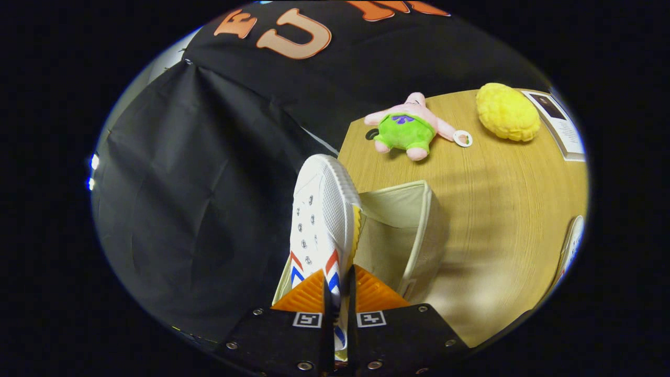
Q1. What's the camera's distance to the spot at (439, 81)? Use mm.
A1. That's 411 mm.

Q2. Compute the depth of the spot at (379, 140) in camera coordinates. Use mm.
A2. Somewhere near 379 mm.

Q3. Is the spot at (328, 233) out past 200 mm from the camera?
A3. no

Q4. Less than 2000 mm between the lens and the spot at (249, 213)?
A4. yes

